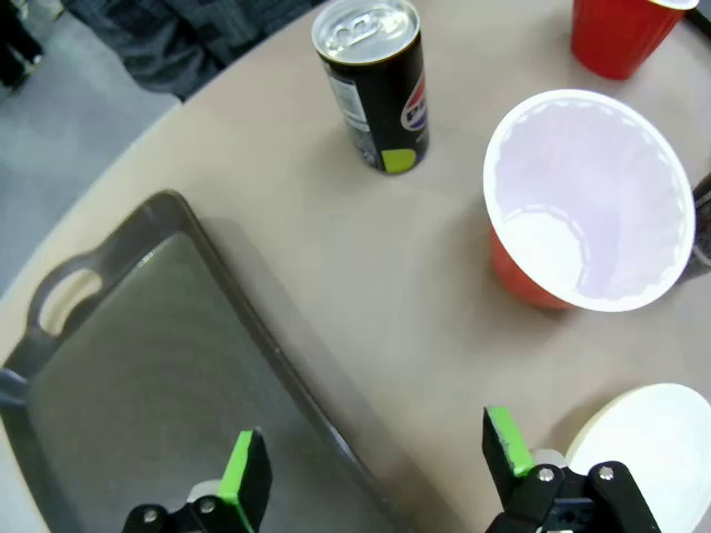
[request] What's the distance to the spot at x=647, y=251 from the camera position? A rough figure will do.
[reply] It's 16 cm away.
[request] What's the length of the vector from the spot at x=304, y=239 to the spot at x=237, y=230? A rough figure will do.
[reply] Around 5 cm.
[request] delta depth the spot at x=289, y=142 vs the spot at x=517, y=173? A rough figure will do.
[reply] Just about 8 cm.
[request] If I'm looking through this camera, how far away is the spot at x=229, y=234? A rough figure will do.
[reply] Depth: 26 cm.
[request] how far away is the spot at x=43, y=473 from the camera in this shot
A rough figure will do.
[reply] Looks like 23 cm.
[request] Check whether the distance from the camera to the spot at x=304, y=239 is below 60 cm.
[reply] yes
